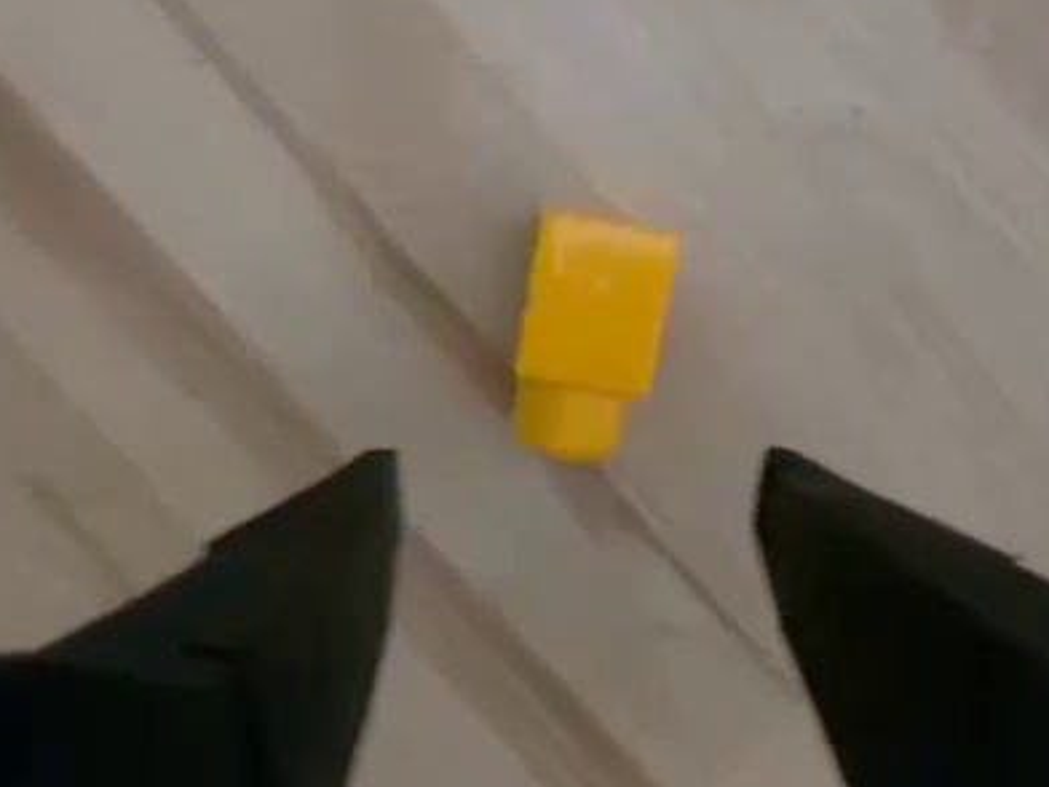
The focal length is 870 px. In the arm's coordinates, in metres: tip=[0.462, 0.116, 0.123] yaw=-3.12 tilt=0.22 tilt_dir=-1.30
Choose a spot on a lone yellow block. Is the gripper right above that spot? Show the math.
Lone yellow block: at (590, 327)
Going straight down, the gripper lands at: (574, 349)
Offset right in the image ≈ 0.003 m
Offset up in the image ≈ 0.005 m
Image right, in the arm's axes = (cos(yaw), sin(yaw)) = (cos(-3.12), sin(-3.12)) = (-1.000, -0.022)
Image up, in the arm's axes = (-sin(yaw), cos(yaw)) = (0.022, -1.000)
Move = offset right × image right + offset up × image up = 0.003 × (-1.000, -0.022) + 0.005 × (0.022, -1.000) = (-0.003, -0.005) m
New position = tip + move = (0.462, 0.116) + (-0.003, -0.005) = (0.459, 0.111) m
Distance to move = √((-0.003)² + (-0.005)²) = 0.006 m
Lined up (within 0.02 m)? 0.006 < 0.02, so yes
